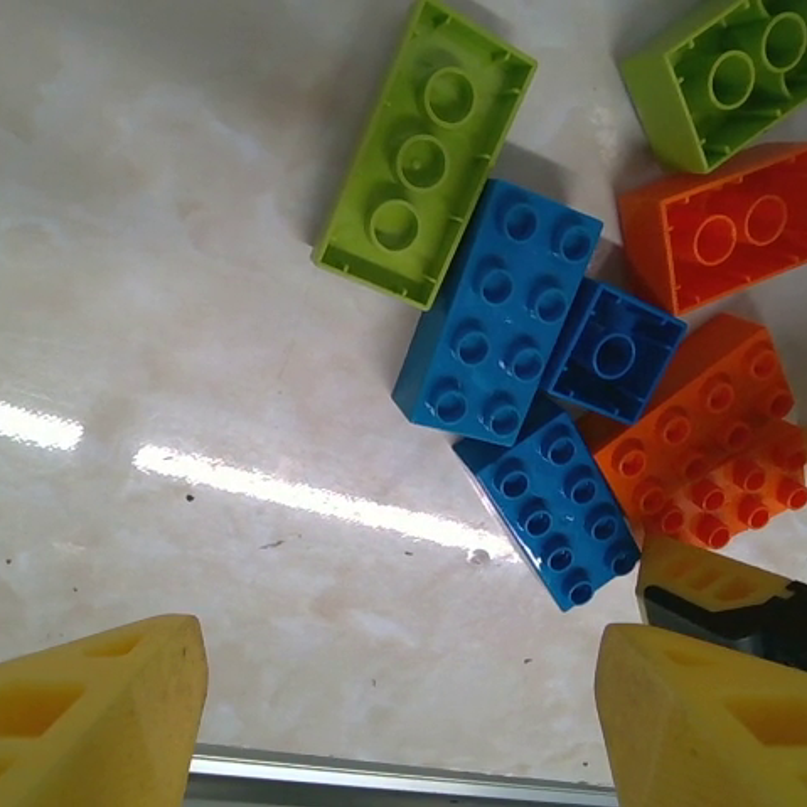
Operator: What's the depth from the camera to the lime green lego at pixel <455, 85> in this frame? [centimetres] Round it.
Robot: 15 cm
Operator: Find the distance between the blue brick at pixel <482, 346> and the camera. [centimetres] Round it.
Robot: 17 cm
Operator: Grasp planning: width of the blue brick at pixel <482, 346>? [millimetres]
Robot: 33 mm
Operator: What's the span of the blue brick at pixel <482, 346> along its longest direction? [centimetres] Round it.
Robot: 6 cm
